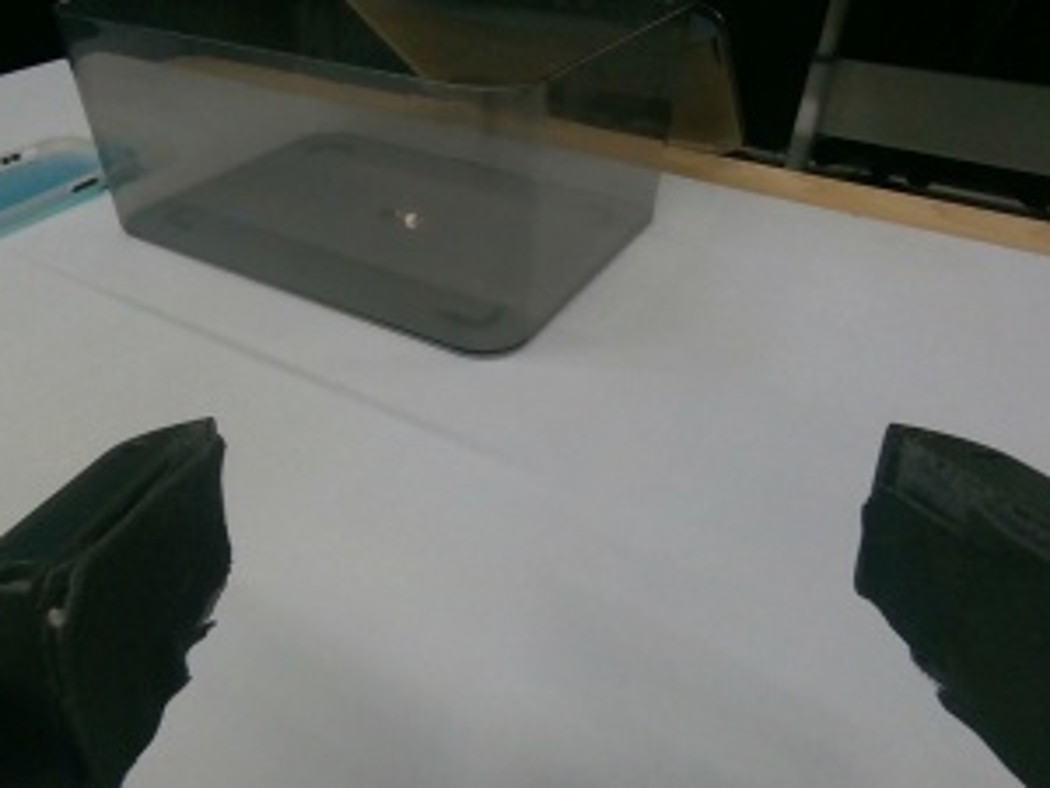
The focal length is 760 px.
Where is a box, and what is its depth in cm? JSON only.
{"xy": [386, 152], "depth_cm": 25.4}
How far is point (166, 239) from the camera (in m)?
0.349
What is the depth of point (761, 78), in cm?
152.2
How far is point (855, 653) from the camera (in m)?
0.191
